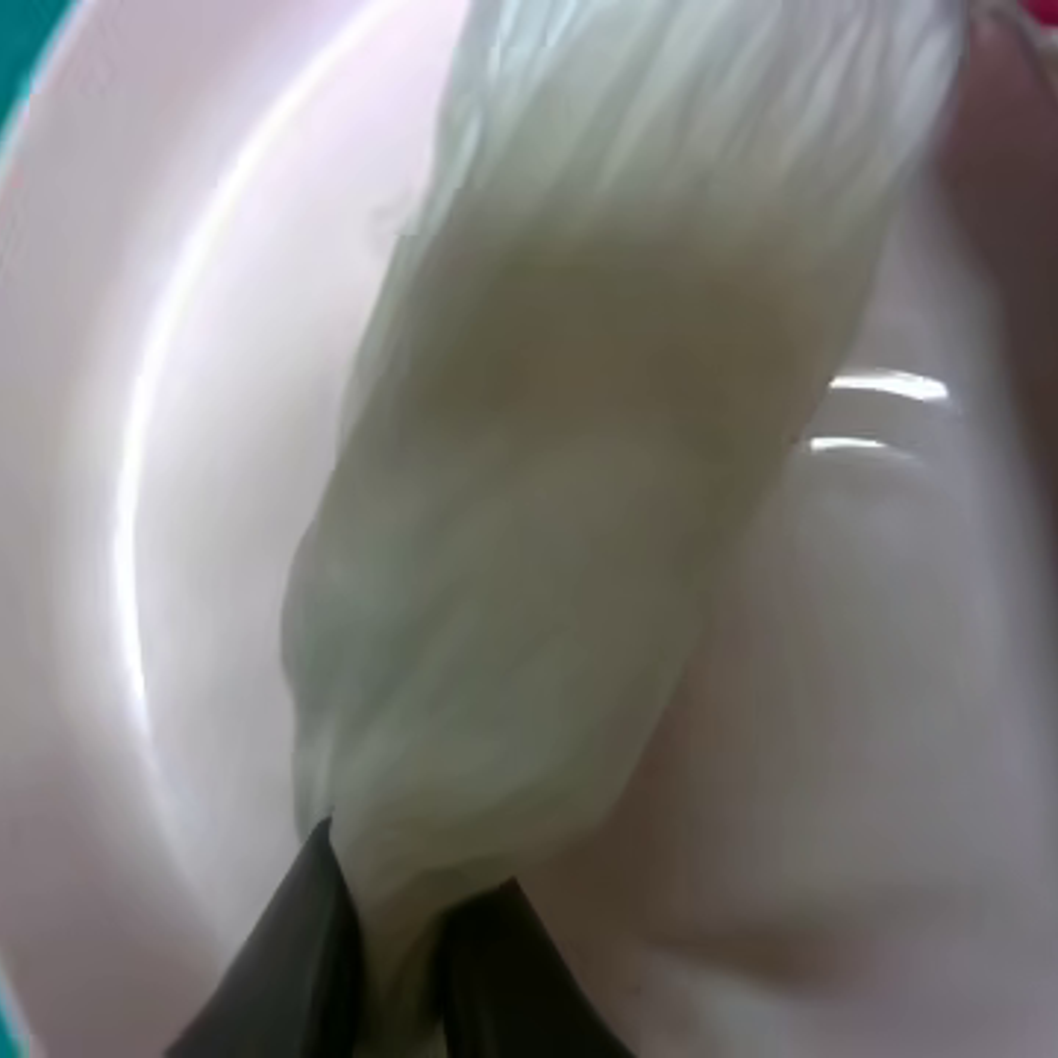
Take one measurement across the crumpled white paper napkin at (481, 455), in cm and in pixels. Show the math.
True size: about 4.3 cm
Edge pixels: (347, 405), (727, 547)
Size in the image = sqrt((727 - 347)^2 + (547 - 405)^2) = 406 px
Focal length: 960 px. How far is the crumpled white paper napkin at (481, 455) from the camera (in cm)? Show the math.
Distance = focal length * true size / size in the image = 960 * 4.3 / 406 = 10.2 cm
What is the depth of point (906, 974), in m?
0.096
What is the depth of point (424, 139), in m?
0.098
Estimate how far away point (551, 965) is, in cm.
6.5
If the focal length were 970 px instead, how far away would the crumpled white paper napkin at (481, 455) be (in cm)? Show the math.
Distance = focal length * true size / size in the image = 970 * 4.3 / 406 = 10.3 cm
